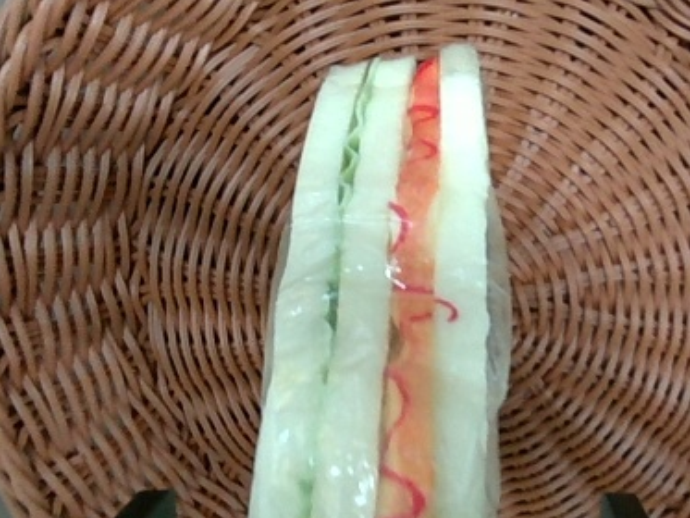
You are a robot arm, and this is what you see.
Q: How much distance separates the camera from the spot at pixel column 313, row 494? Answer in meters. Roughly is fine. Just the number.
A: 0.14
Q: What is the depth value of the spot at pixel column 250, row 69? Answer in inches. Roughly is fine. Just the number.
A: 9
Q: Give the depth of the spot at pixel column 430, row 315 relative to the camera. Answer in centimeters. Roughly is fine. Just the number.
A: 16
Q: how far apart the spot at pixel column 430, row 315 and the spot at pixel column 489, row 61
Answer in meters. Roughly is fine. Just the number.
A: 0.10
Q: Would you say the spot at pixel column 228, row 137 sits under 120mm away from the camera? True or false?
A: false
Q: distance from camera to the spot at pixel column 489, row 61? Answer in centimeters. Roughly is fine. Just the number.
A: 22
